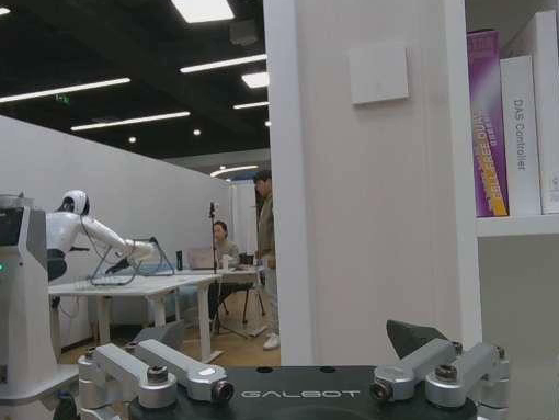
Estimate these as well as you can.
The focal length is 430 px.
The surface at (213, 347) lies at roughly 156 in from the camera.
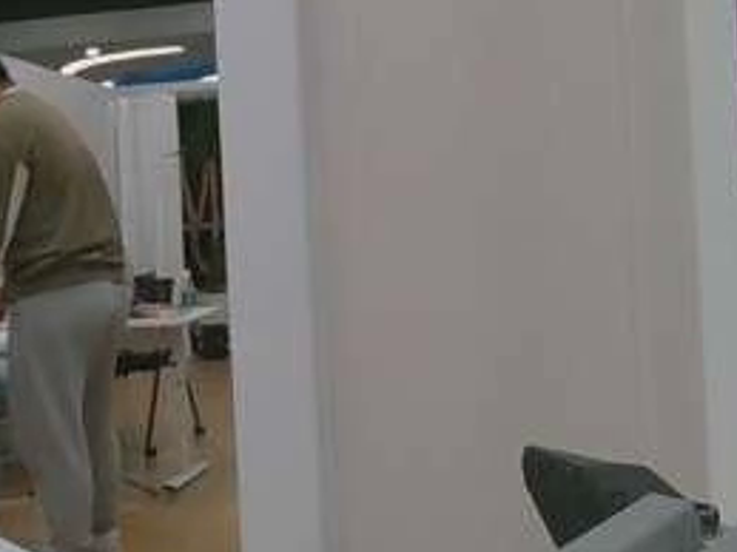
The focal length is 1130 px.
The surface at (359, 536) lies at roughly 29 in from the camera.
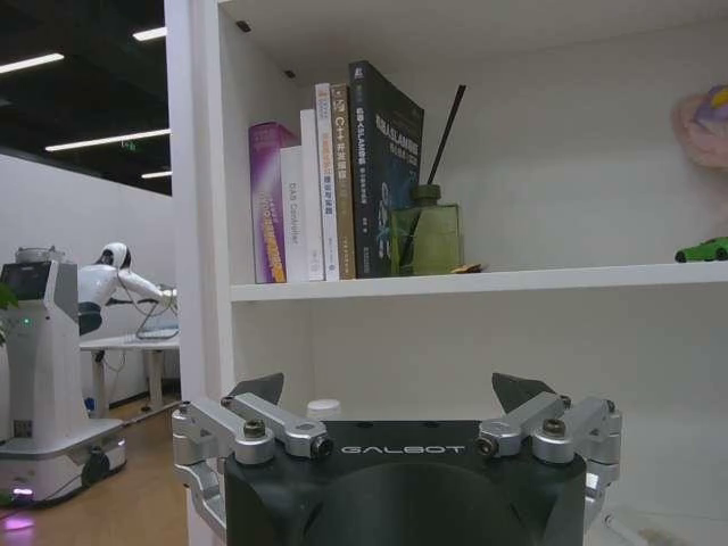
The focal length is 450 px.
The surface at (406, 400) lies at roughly 28 in from the camera.
